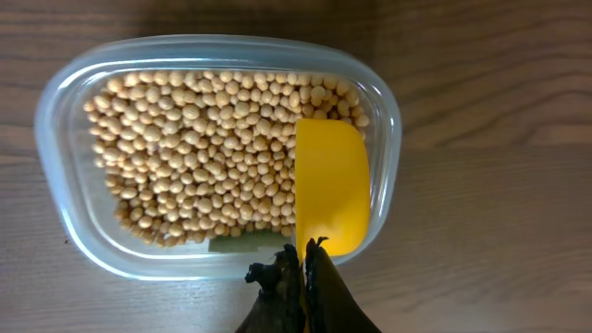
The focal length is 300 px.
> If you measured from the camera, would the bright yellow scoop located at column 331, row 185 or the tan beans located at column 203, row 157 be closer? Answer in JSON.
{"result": "bright yellow scoop"}
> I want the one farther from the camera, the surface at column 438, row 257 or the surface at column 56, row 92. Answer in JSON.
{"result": "surface at column 438, row 257"}
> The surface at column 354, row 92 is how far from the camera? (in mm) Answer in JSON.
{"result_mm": 147}
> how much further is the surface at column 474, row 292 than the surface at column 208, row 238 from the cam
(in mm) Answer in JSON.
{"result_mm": 139}
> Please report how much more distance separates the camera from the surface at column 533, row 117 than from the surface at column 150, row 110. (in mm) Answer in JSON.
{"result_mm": 98}
